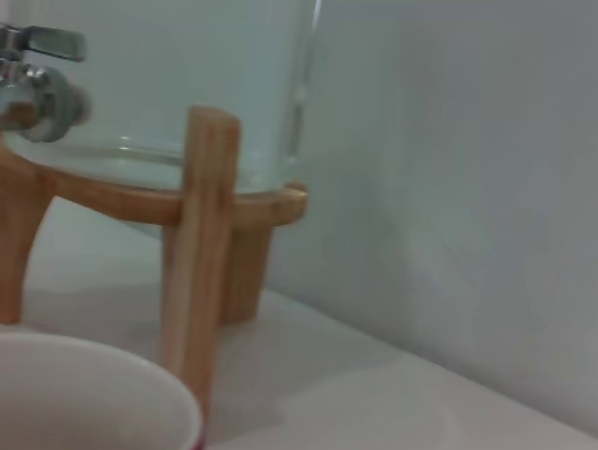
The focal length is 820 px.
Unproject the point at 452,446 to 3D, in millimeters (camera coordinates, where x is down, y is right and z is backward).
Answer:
(108, 75, -414)

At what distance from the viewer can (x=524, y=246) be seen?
470 millimetres

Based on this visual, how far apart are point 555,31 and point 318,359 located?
8.91 inches

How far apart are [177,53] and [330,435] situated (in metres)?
0.196

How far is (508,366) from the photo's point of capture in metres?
0.485

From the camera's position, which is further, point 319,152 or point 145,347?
point 319,152

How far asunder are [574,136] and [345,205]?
16.1 cm

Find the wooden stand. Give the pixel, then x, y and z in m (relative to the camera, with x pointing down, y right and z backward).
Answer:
[196, 228], at (0.001, -0.042, -0.334)

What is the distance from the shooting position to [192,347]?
0.347 meters

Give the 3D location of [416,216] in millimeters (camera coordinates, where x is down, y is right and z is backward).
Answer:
(-6, 73, -516)

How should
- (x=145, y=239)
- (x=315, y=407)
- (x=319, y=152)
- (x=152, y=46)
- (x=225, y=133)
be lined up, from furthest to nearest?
(x=145, y=239) > (x=319, y=152) > (x=315, y=407) > (x=152, y=46) > (x=225, y=133)

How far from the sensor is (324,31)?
55.1 centimetres

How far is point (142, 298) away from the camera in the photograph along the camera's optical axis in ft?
1.728

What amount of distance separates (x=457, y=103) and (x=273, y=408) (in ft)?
0.682

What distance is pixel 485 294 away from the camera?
49.0 centimetres

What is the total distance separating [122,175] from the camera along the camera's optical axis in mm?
365

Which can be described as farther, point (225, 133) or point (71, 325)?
point (71, 325)

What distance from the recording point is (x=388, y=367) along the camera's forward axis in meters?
0.495
